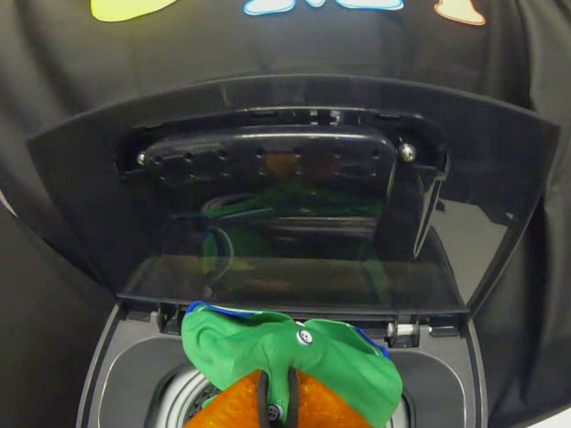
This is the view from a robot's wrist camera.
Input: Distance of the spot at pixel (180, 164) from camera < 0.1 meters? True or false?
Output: False.
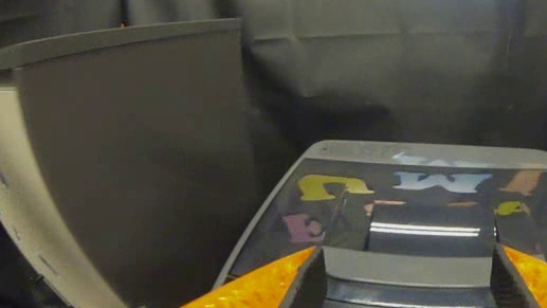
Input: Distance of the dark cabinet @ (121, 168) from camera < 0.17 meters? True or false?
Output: False.
